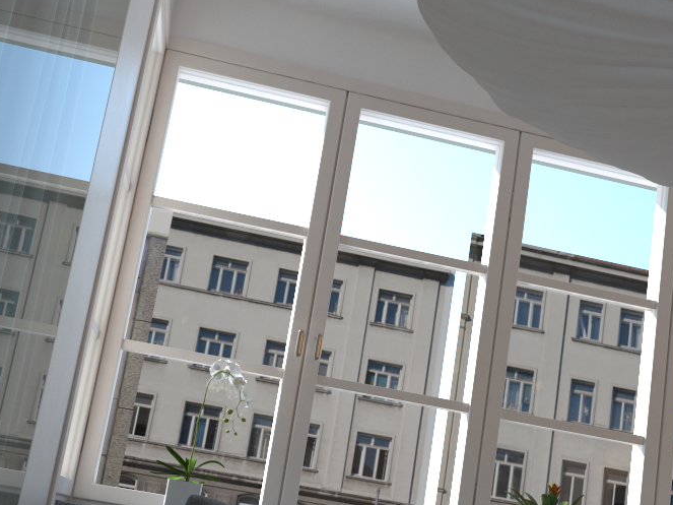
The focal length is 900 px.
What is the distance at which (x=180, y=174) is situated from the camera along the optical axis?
30926 mm

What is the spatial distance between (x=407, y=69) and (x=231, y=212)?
899 millimetres

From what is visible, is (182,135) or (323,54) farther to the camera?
(182,135)

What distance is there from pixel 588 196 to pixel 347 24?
82.0ft

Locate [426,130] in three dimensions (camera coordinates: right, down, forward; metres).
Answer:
(3.75, -4.99, 38.31)

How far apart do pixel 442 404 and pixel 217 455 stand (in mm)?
56735

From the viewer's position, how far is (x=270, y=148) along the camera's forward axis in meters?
30.7

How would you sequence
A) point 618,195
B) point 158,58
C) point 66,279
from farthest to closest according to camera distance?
point 618,195, point 158,58, point 66,279

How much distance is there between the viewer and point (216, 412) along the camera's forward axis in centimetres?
5881

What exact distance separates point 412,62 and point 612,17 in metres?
2.51

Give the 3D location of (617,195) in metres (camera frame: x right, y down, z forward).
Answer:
(8.29, -1.64, 27.01)

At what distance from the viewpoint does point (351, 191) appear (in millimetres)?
30072

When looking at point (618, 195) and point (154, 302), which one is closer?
point (618, 195)

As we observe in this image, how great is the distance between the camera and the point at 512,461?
51797 millimetres

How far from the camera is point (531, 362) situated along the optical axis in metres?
53.3

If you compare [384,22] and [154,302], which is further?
[154,302]

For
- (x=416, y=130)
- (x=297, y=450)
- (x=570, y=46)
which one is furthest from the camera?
(x=416, y=130)

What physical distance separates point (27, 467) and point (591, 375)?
5268cm

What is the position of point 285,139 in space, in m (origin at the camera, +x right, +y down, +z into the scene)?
(-1.69, -3.70, 30.61)

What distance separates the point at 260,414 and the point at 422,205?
32.4 meters

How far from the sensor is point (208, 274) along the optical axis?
61.3 meters

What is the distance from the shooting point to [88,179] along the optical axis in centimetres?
221

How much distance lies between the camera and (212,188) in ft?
101
